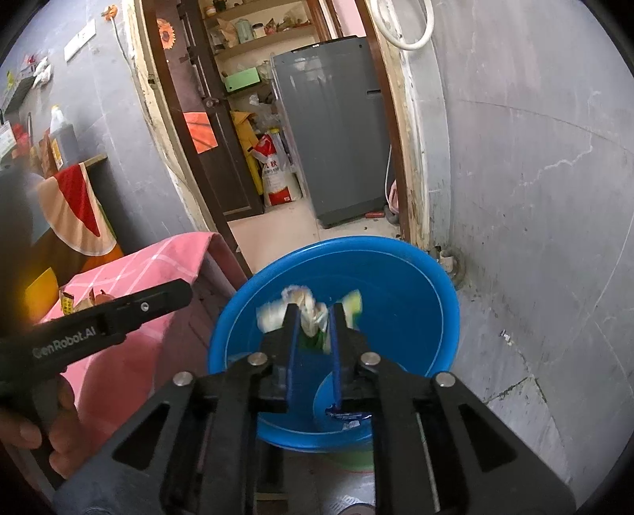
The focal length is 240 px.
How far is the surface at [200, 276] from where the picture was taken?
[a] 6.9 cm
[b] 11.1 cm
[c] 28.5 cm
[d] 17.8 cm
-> c
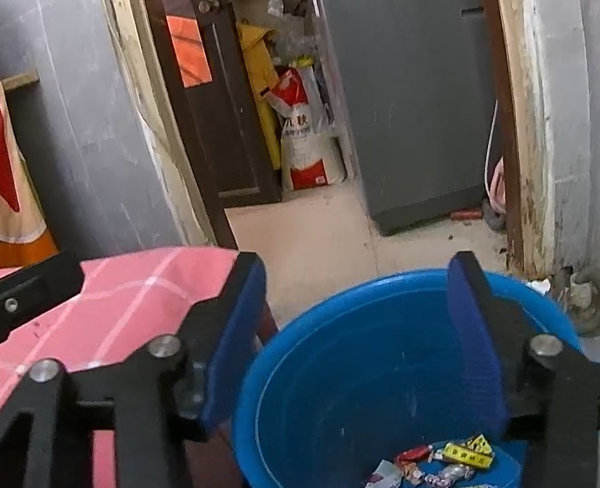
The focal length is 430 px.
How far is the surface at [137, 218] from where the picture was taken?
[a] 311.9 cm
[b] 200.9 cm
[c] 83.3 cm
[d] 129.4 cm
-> c
